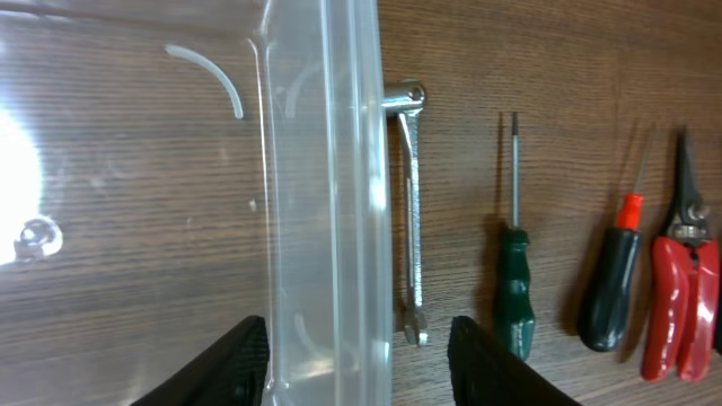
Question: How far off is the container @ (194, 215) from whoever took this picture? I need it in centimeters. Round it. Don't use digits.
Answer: Sixteen centimetres.

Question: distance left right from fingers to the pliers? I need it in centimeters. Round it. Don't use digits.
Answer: Twenty-one centimetres to the right.

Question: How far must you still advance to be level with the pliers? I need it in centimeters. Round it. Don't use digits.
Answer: Thirteen centimetres.

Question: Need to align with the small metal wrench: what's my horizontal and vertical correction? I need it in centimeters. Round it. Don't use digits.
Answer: Two centimetres to the right, four centimetres up.

